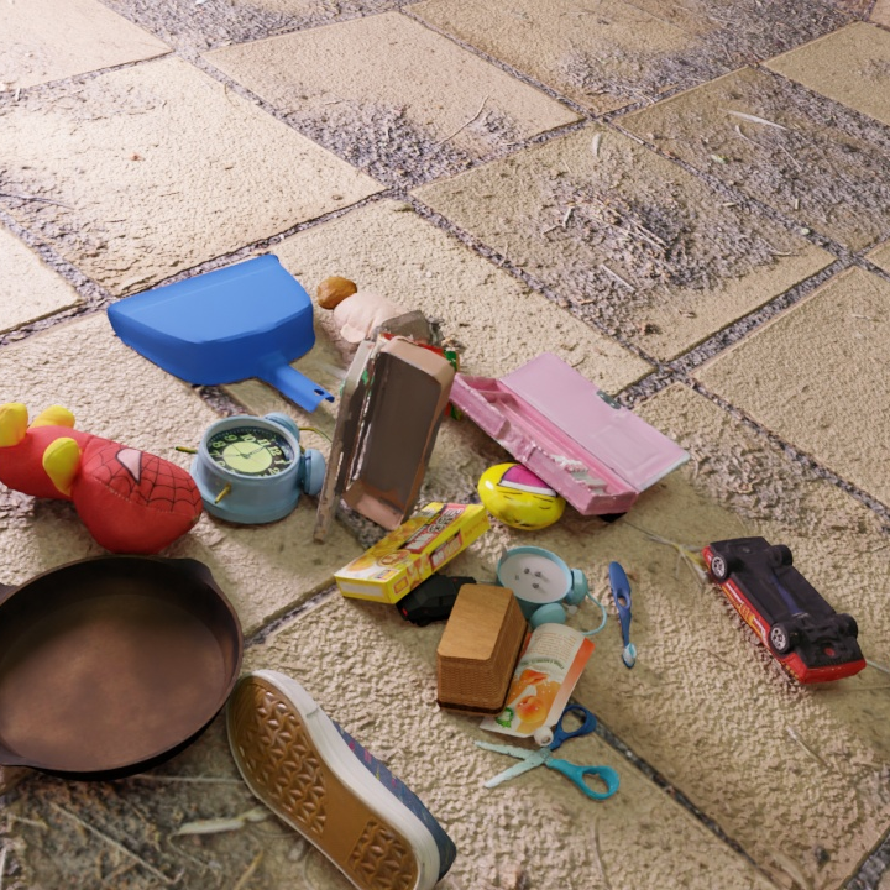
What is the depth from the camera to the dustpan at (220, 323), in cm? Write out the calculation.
Edge pixels: (108, 320), (313, 320)
True size across the view ≈ 23.6 cm
Apparent size = 313 - 108 = 205 px
Focal length ≈ 1130 px
Distance from the camera = focal length * true size / apparent size = 1130 * 23.6 / 205 = 130.1 cm
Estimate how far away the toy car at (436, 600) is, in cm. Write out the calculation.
Edge pixels: (413, 624), (472, 577)
True size across the view ≈ 7.2 cm
Apparent size = sqrt((472 - 413)^2 + (624 - 577)^2) = 75 px
Distance from the camera = focal length * true size / apparent size = 1130 * 7.2 / 75 = 108.5 cm
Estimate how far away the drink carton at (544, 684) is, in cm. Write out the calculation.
Edge pixels: (572, 628), (512, 736)
True size across the view ≈ 11.2 cm
Apparent size = sqrt((572 - 512)^2 + (736 - 628)^2) = 124 px
Distance from the camera = focal length * true size / apparent size = 1130 * 11.2 / 124 = 102.1 cm
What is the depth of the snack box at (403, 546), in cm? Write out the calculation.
Edge pixels: (352, 597), (477, 504)
True size across the view ≈ 15.2 cm
Apparent size = sqrt((477 - 352)^2 + (597 - 504)^2) = 156 px
Distance from the camera = focal length * true size / apparent size = 1130 * 15.2 / 156 = 110.1 cm
